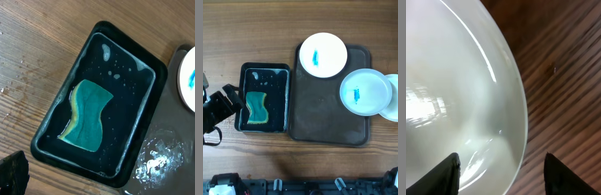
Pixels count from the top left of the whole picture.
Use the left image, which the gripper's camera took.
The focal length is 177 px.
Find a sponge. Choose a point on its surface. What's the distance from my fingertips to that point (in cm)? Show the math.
Where the fingertips would meet: pixel (114, 160), depth ≈ 9.5 cm
Sponge: pixel (86, 117), depth ≈ 32.8 cm
Forward = object depth − fingertip depth = 32.8 − 9.5 = 23.3 cm
Right of the fingertips ≈ -5.4 cm
Down from the fingertips ≈ 0.2 cm
Distance = √(forward² + right² + down²) = √(23.3² + (-5.4)² + 0.2²) = 23.9 cm
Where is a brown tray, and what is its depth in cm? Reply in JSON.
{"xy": [169, 124], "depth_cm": 42.2}
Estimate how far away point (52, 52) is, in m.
0.321
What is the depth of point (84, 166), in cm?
32.6
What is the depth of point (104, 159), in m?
0.343
